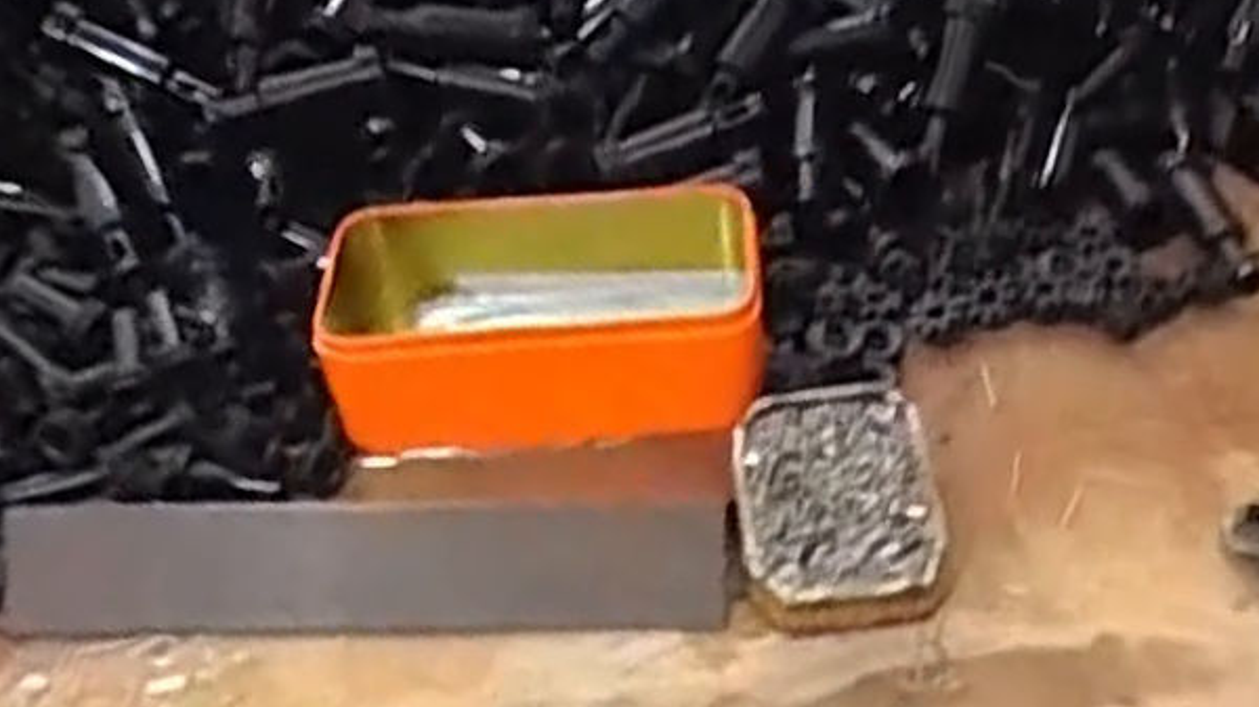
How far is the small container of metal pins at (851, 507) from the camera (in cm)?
49.3
